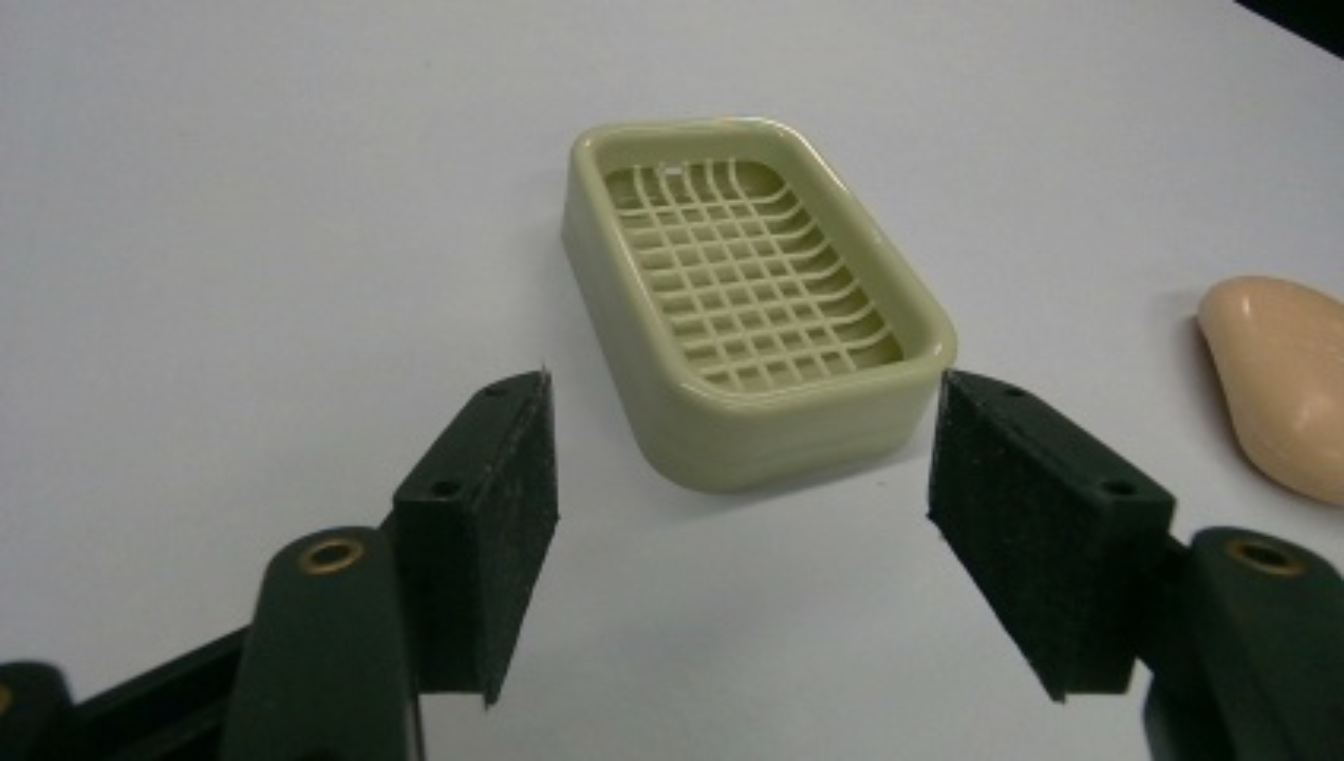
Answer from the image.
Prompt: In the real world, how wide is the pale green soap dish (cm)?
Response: 8.9 cm

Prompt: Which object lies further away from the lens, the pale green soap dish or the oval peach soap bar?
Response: The oval peach soap bar

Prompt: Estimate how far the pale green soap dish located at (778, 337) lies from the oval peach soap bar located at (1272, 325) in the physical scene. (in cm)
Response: 17.0 cm

